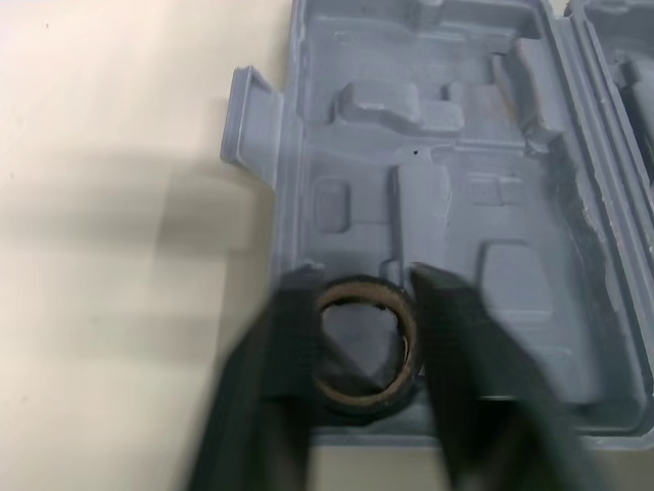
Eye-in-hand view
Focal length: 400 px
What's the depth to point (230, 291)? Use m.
Maybe 0.142m.
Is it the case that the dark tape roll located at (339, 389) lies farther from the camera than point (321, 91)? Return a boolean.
false
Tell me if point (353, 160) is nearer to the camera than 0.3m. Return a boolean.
true
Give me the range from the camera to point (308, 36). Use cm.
Roughly 18.7cm from the viewpoint.
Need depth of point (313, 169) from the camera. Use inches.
It's roughly 6.2in from the lens.
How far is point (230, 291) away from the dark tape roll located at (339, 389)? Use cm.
Just about 5.1cm.
